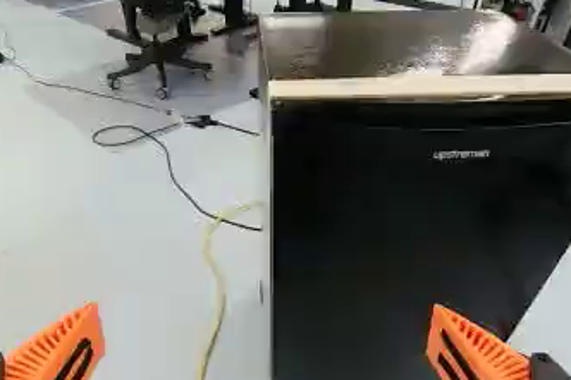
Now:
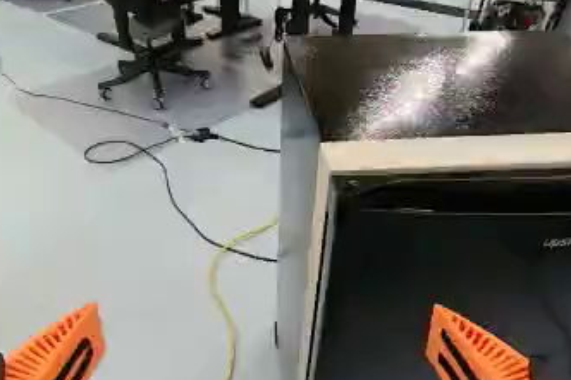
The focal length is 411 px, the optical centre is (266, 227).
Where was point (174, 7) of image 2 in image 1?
[179, 3]
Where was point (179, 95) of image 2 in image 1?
[183, 86]
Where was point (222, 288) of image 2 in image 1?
[215, 253]
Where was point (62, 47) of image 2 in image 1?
[74, 42]
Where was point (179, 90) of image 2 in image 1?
[183, 81]
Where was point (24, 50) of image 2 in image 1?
[38, 44]
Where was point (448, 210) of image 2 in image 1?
[357, 127]
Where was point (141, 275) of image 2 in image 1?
[142, 241]
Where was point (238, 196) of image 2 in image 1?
[233, 175]
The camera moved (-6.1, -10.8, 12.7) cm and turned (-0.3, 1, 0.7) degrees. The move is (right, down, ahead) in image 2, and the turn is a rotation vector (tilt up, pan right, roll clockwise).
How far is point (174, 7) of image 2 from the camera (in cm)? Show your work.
Same point in image 1: (179, 3)
Lens distortion: small
Without the rotation = (179, 3) rotated by (0.3, -1, -0.7) degrees = (168, 0)
Parallax in y = 0 - 7 = -7 px, too small to triangulate
Estimated depth: about 193.7 cm
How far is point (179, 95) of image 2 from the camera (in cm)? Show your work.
Same point in image 1: (183, 86)
Lens distortion: small
Without the rotation = (183, 86) rotated by (0.3, -1, -0.7) degrees = (174, 84)
Parallax in y = 84 - 95 = -11 px
Pixels from centre = 84 - 227 = -143 px
Depth = (focal length * move down - pixels from centre * move ahead) / parallax = (411 * (-10.8) - (-143) * 12.7) / (-11) = (-4438.8 - (-1816.1)) / (-11) = -2622.7 / (-11) = 238.4 cm
